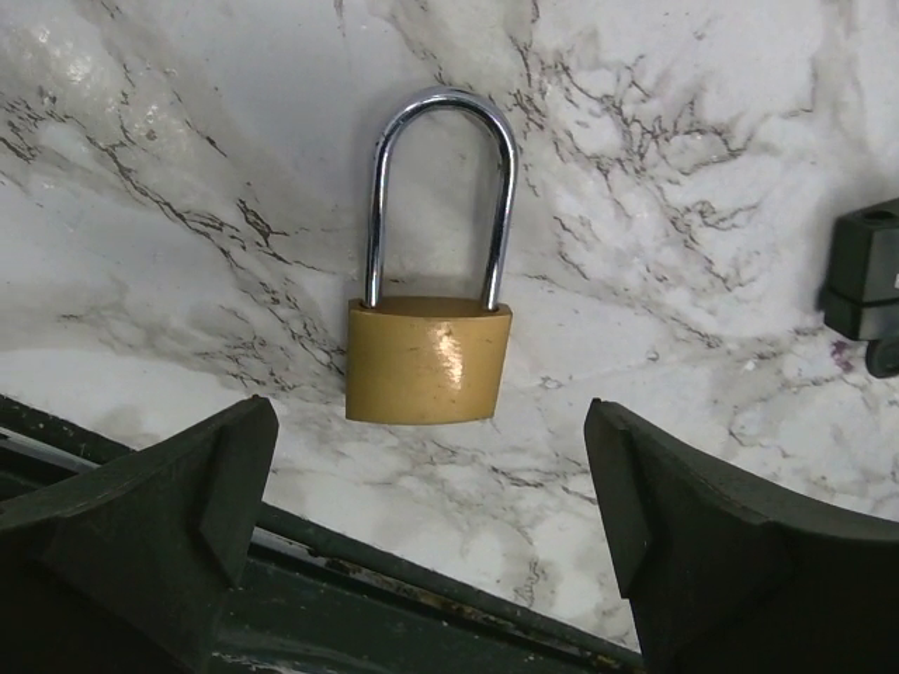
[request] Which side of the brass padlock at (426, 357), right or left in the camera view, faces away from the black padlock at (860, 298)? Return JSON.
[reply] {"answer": "left"}
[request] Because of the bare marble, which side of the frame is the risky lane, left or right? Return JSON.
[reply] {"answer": "left"}
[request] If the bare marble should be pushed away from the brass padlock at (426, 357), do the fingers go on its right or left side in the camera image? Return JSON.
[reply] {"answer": "right"}
